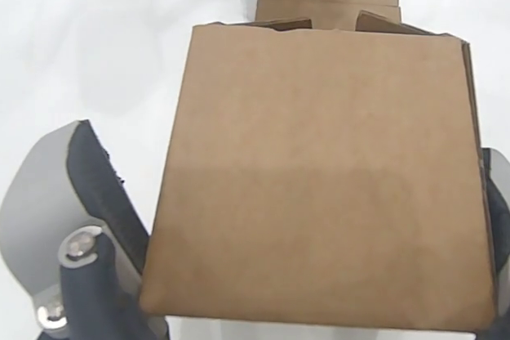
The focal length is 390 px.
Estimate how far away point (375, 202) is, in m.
0.094
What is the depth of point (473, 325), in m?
0.083
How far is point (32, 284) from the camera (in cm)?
8.0
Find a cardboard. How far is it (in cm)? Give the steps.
Pixel: (322, 184)
Edges: (171, 137), (480, 156)
Apparent size = √((480 − 171)² + (156 − 137)²) = 310 px
True size ≈ 8.0 cm
Depth = focal length × true size ÷ apparent size = 390 × 8.0 ÷ 310 = 10.1 cm
